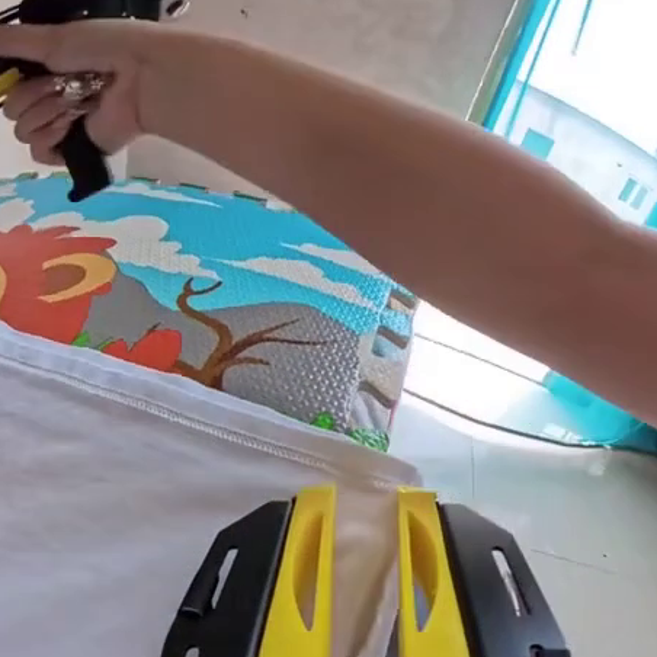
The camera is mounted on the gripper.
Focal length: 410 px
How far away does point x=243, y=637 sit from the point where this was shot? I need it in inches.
Roughly 2.4 in
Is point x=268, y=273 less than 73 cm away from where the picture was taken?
Yes
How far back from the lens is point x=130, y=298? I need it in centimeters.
Roughly 33.0 cm
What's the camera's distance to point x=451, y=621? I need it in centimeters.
Roughly 6.2 cm
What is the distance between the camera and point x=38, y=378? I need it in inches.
Roughly 9.2 in
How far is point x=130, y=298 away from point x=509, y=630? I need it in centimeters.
Roughly 34.7 cm
